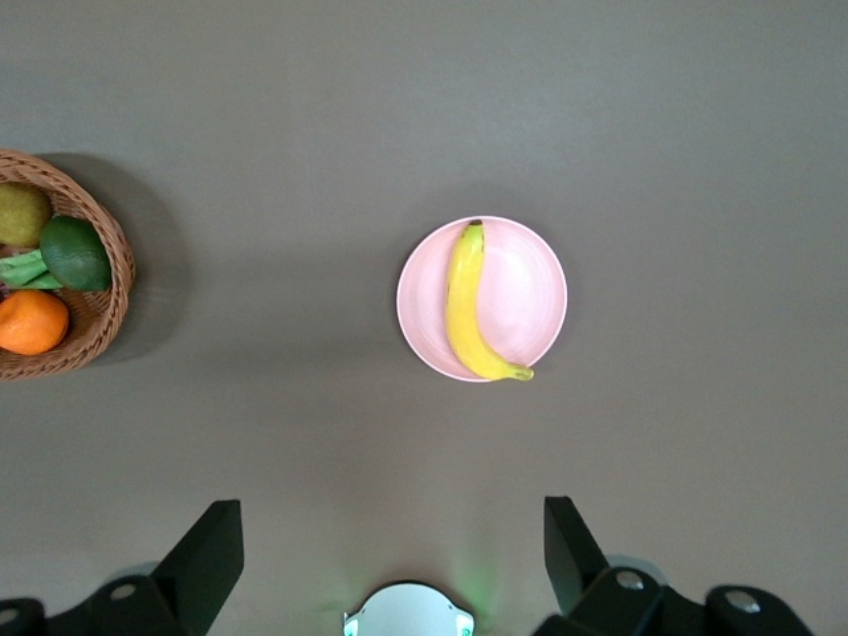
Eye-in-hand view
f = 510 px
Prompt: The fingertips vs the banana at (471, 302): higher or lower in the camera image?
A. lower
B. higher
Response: A.

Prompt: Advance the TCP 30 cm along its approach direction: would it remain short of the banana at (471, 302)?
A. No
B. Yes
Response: B.

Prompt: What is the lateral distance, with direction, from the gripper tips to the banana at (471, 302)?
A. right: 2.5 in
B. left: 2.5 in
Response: A.

